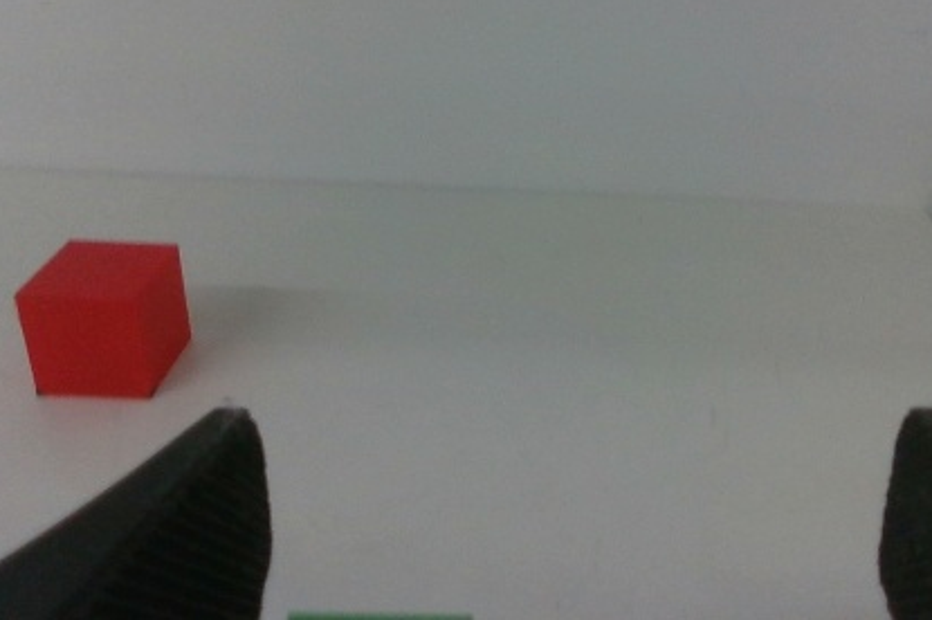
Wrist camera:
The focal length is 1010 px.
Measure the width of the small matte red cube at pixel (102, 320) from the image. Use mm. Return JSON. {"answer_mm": 70}
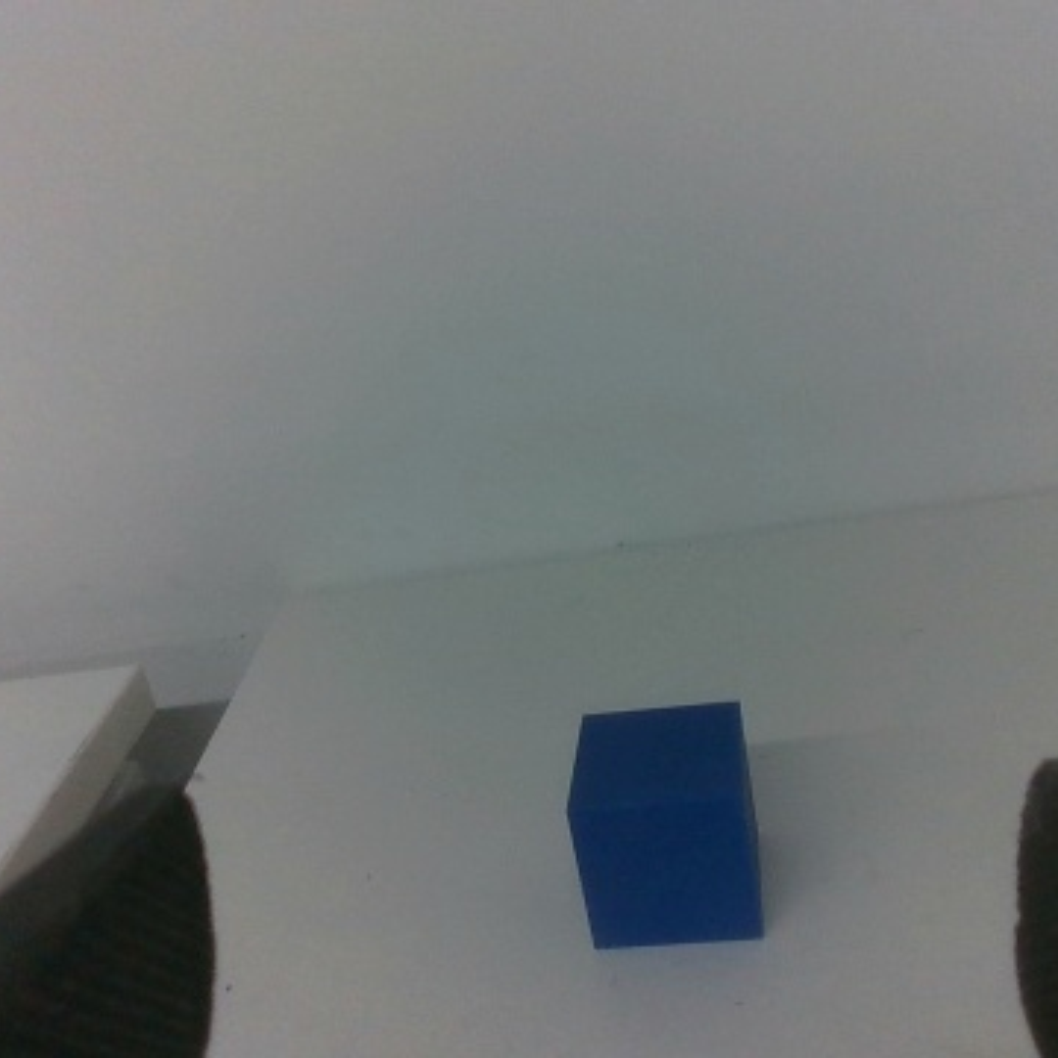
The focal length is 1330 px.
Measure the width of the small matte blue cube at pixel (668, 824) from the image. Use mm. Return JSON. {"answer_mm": 51}
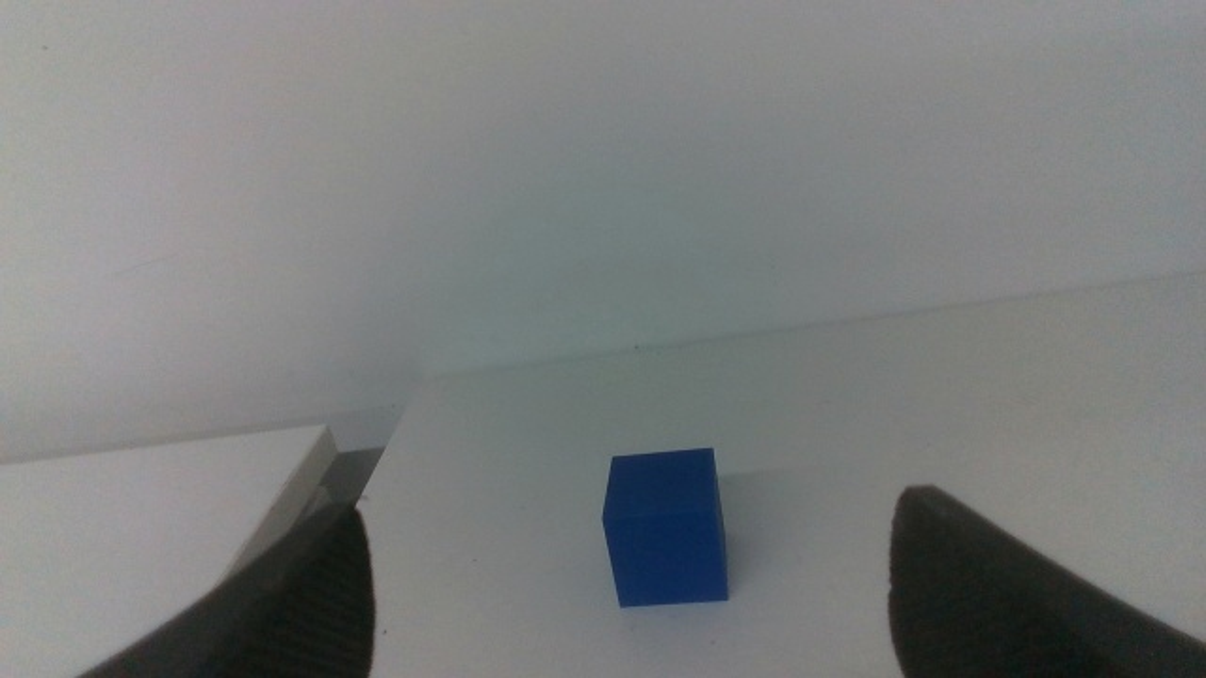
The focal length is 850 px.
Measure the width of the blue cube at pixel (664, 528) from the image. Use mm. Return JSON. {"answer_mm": 52}
